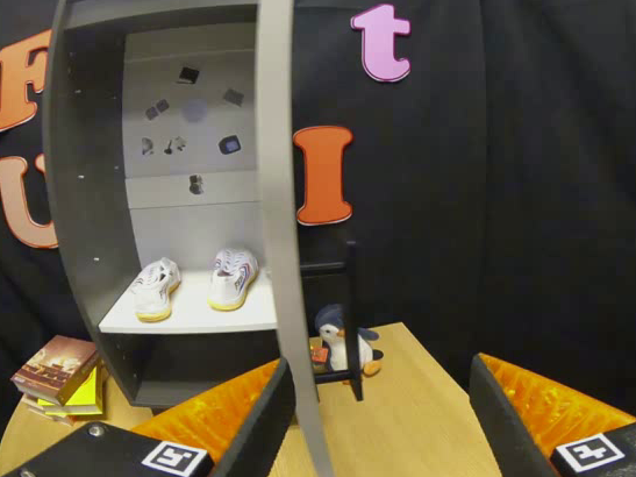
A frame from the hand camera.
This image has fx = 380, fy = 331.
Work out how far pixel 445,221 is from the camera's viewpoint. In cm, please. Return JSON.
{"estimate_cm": 112.7}
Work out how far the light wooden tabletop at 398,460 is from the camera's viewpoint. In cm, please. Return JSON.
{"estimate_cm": 59.0}
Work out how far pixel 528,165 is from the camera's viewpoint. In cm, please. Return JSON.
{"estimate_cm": 96.9}
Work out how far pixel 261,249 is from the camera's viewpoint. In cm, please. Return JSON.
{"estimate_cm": 84.7}
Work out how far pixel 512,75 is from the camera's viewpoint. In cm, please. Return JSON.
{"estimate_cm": 95.4}
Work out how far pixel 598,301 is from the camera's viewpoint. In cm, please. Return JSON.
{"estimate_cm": 78.4}
